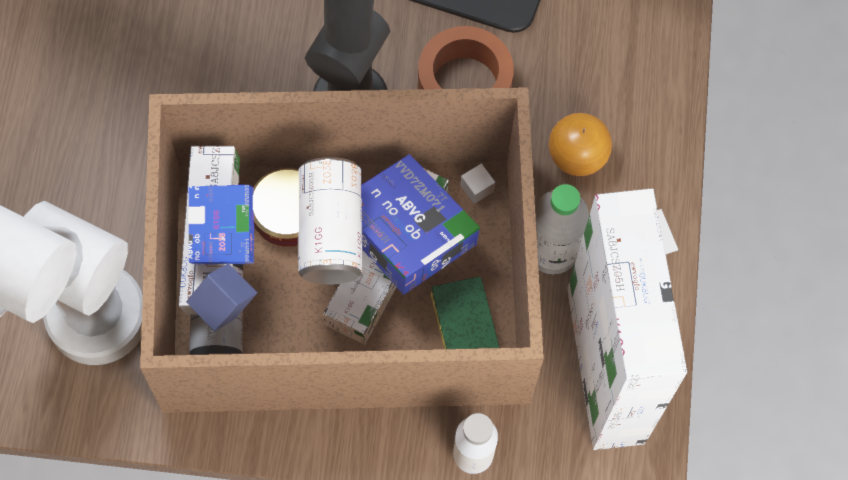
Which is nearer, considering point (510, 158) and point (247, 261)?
point (247, 261)

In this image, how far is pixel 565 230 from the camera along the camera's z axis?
69.27 inches

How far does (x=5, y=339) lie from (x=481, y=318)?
52.4cm

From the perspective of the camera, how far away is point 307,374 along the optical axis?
168.3 centimetres

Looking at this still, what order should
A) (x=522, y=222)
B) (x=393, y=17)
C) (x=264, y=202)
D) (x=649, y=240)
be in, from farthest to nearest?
1. (x=393, y=17)
2. (x=264, y=202)
3. (x=522, y=222)
4. (x=649, y=240)

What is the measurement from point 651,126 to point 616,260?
396 millimetres

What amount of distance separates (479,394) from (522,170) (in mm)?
245

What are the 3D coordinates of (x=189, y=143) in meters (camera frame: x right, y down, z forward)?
(-0.260, -0.107, 1.842)

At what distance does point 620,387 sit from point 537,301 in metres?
0.145

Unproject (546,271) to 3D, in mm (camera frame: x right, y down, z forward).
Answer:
(137, 35, 1864)

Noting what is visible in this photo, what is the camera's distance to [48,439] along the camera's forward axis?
1.791m

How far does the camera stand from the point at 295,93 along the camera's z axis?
1755 mm

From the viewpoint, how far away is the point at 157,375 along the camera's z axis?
1.671 m

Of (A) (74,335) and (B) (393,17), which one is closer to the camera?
(A) (74,335)

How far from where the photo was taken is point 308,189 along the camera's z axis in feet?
5.689

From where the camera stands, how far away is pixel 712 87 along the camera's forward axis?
9.204ft

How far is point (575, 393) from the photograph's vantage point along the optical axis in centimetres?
182.0
